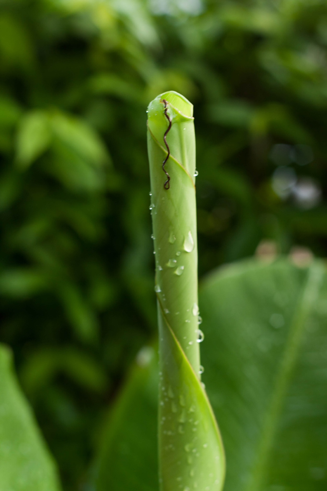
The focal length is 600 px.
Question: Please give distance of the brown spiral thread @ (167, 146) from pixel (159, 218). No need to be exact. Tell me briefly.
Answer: Just about 4 centimeters.

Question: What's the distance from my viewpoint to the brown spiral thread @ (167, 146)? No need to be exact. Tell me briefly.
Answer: About 33 centimeters from the camera.

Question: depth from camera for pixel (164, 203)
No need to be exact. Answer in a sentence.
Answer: I'd estimate 34 centimeters.

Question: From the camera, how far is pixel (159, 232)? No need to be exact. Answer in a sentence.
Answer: I'd say 34 centimeters.

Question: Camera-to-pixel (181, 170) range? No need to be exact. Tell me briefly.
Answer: Looks like 34 centimeters.

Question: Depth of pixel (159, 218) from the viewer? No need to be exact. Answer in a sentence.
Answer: I'd say 34 centimeters.

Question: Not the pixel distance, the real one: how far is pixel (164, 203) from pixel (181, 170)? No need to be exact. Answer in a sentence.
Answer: They're about 2 centimeters apart.

